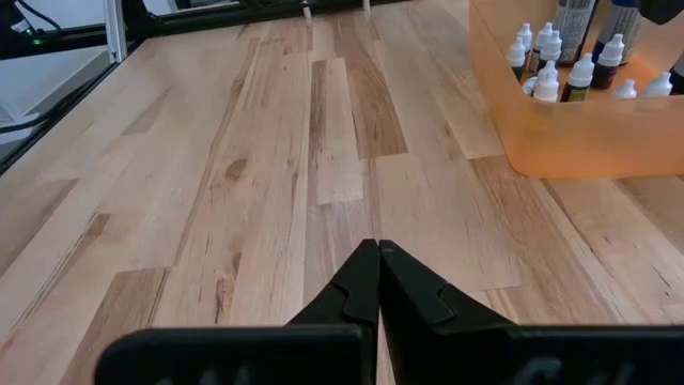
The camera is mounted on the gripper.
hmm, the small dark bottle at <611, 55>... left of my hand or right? right
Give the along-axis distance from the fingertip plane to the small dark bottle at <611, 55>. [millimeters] roughly 244 mm
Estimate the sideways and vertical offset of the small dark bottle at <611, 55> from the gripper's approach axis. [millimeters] right: 235 mm / up: 64 mm
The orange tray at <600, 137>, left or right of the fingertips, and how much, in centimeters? right: 16.1 cm
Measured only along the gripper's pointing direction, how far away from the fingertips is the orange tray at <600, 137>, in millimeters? roughly 134 mm
